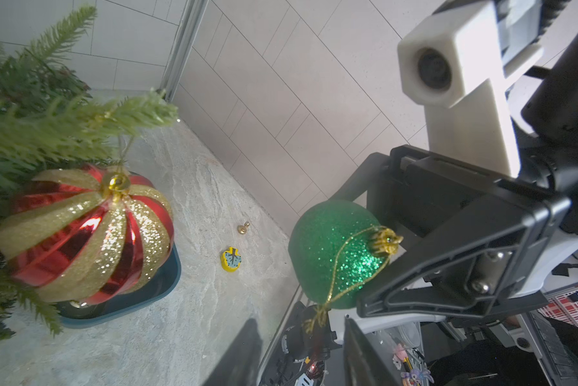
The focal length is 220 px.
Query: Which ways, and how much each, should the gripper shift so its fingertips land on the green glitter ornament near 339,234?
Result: Right: 0.7 inches, up: 0.9 inches, forward: 1.2 inches
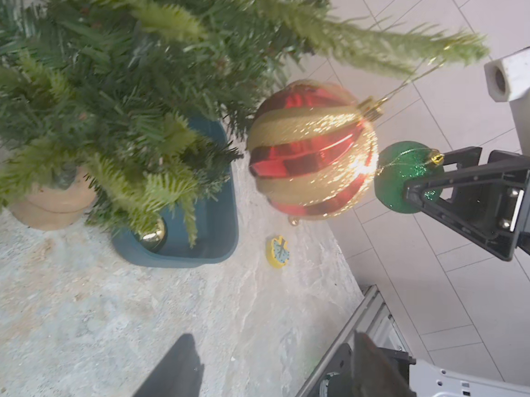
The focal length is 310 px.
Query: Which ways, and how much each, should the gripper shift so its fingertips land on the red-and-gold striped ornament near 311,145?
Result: Right: 0.6 inches, up: 1.1 inches, forward: 3.0 inches
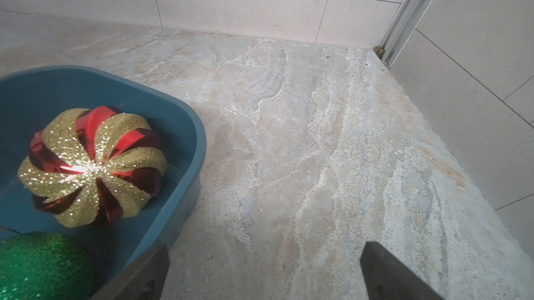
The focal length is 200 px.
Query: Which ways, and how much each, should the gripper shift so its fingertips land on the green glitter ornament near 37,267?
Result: Left: 4.4 inches, down: 0.4 inches, back: 0.1 inches
